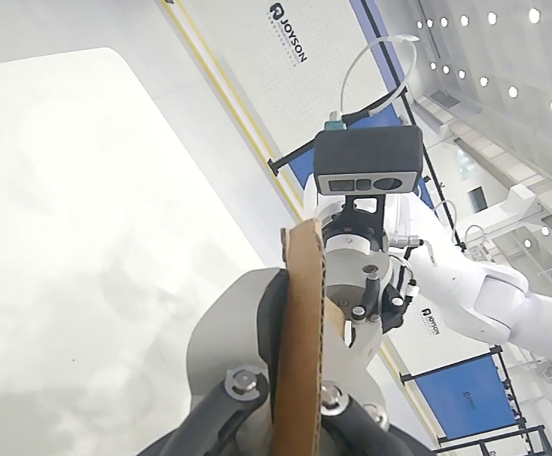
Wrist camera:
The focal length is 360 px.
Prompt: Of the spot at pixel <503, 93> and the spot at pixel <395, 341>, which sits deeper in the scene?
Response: the spot at pixel <503, 93>

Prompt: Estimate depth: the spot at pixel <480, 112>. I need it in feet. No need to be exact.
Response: 23 ft

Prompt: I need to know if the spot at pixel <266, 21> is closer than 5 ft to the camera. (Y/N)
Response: N

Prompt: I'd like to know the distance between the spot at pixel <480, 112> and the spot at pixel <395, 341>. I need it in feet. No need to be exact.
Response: 17 ft

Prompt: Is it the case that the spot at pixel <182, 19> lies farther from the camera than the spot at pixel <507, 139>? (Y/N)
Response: N

